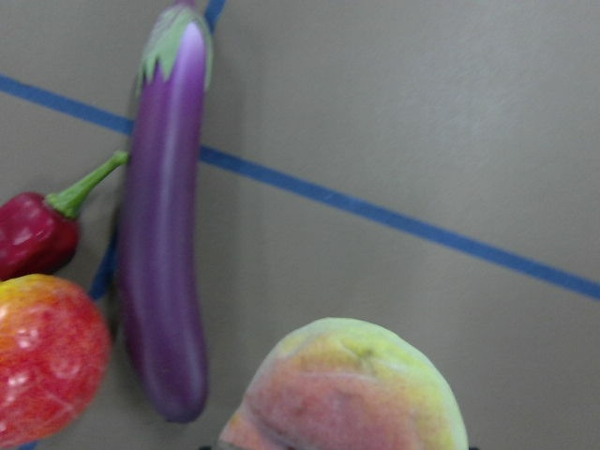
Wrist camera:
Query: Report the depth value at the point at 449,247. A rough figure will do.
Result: roughly 27 centimetres
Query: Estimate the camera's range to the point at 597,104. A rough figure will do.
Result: roughly 29 centimetres
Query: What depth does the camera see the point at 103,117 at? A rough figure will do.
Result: roughly 27 centimetres
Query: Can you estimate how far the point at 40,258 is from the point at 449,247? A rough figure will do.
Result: roughly 24 centimetres
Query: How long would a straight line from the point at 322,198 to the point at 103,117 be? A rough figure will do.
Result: roughly 14 centimetres
